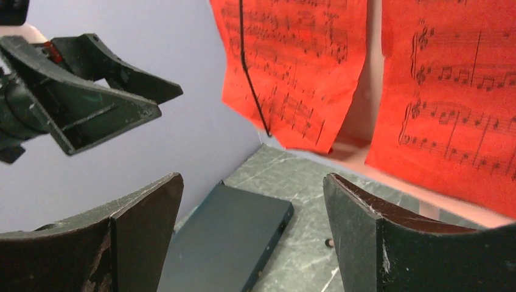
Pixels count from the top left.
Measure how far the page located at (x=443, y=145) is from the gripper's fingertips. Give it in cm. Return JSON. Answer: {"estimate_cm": 11}
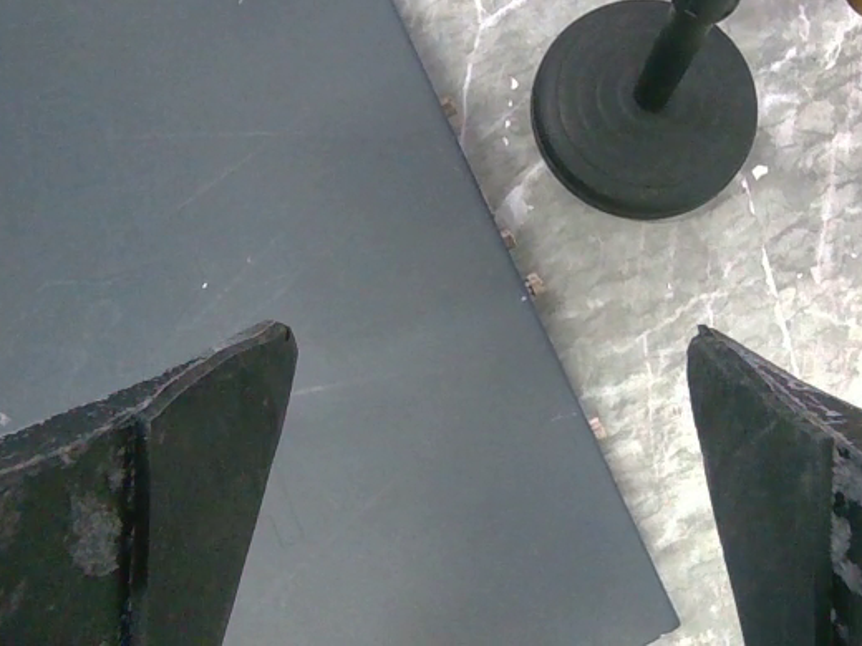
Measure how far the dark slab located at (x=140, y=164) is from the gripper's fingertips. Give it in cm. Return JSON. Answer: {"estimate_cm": 22}
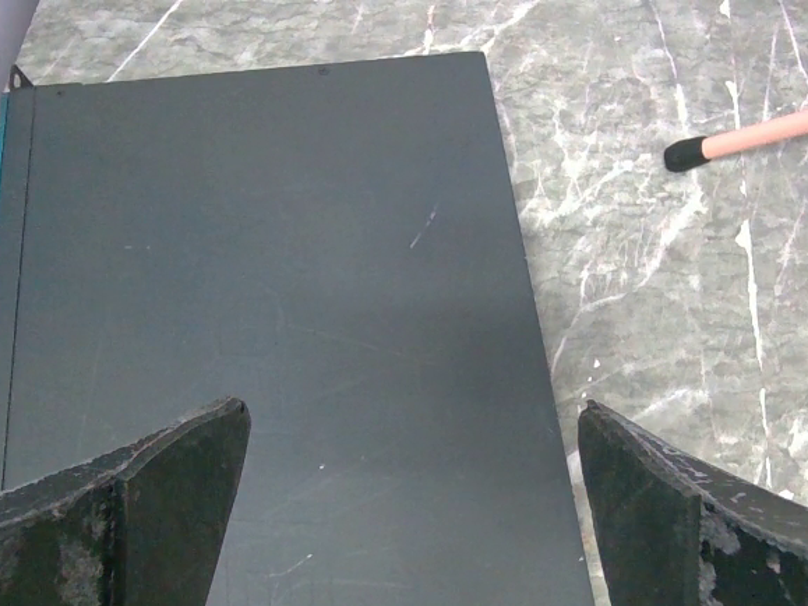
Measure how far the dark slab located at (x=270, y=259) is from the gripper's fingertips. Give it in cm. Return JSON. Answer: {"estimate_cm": 20}
